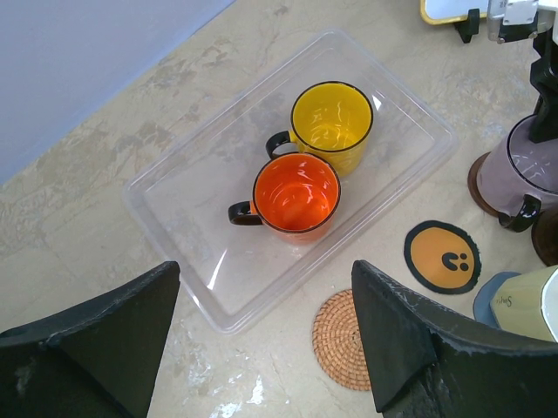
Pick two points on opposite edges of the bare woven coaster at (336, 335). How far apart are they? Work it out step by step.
True size ≈ 9.4 cm
Edges: (328, 300), (346, 387)
Size in pixels = sqrt((346 - 328)^2 + (387 - 300)^2) = 89 px
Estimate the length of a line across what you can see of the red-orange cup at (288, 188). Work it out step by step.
True size ≈ 8.7 cm
Edges: (275, 231), (300, 153)
Size in pixels = sqrt((300 - 275)^2 + (231 - 153)^2) = 82 px
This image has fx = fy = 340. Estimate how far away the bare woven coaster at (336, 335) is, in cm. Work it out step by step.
Distance = focal length * true size / size in pixels = 340 * 9.4 / 89 = 35.9 cm
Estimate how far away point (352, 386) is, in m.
0.366
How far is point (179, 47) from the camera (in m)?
0.524
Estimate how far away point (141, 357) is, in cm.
10.7
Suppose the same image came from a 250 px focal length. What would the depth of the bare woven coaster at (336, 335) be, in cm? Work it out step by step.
Distance = focal length * true size / size in pixels = 250 * 9.4 / 89 = 26.4 cm
